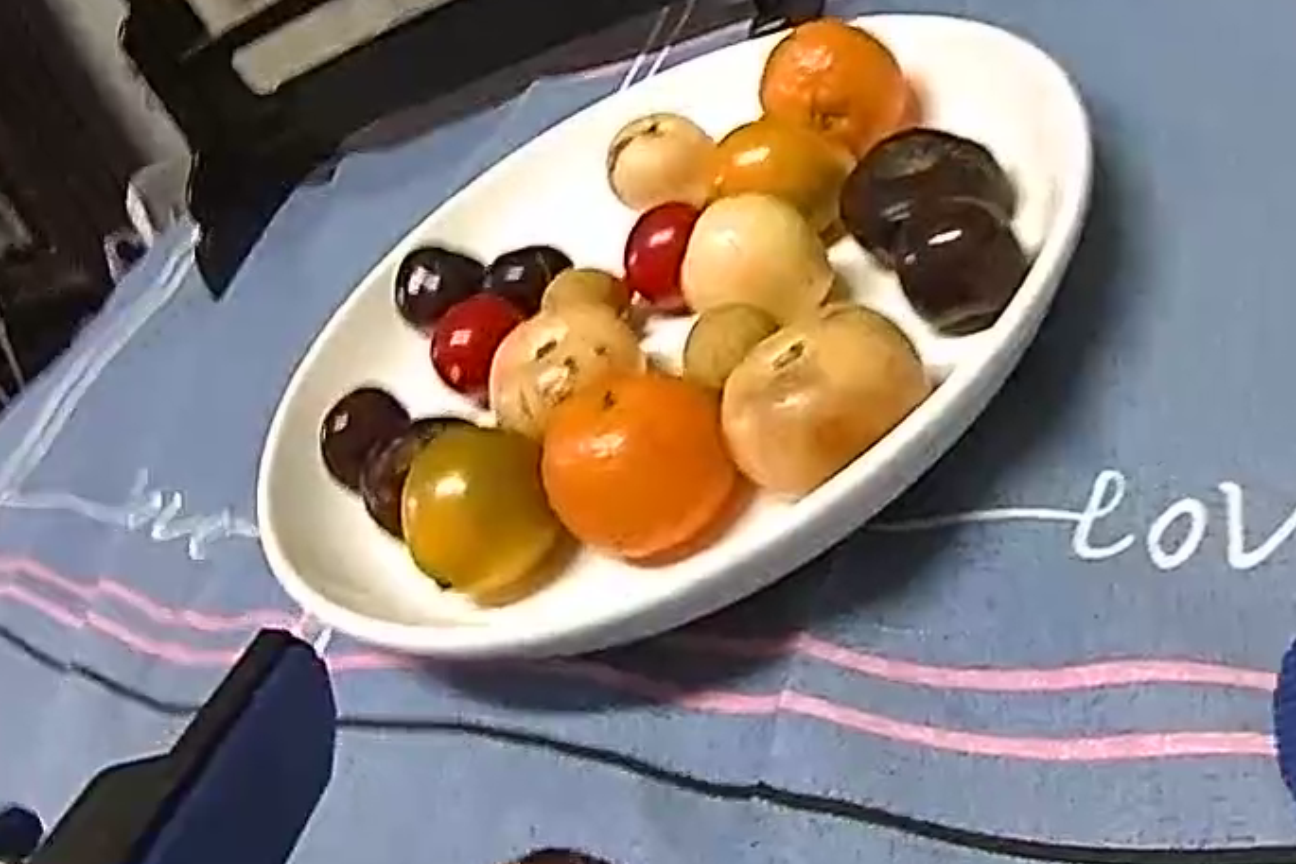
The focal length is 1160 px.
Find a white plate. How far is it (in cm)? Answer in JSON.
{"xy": [990, 87], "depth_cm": 33.1}
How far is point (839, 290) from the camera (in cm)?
31.6
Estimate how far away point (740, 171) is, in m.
0.324
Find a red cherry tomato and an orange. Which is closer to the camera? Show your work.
Red cherry tomato: at (473, 328), depth ~ 33.3 cm
Orange: at (642, 481), depth ~ 24.6 cm
Comparison: 24.6 < 33.3
Closer: orange
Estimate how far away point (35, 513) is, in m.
0.434
